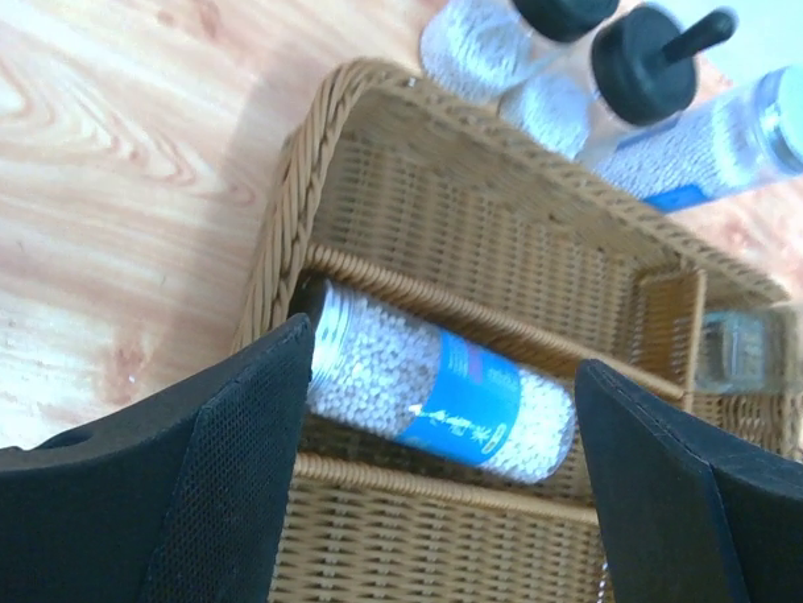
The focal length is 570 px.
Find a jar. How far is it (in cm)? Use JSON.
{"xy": [408, 383], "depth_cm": 25.3}
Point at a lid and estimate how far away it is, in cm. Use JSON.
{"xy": [563, 3], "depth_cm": 27.7}
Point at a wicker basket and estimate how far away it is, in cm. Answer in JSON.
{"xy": [427, 207], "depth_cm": 33.7}
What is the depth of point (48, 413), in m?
0.237
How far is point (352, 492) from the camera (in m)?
0.291
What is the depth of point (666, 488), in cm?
9.1
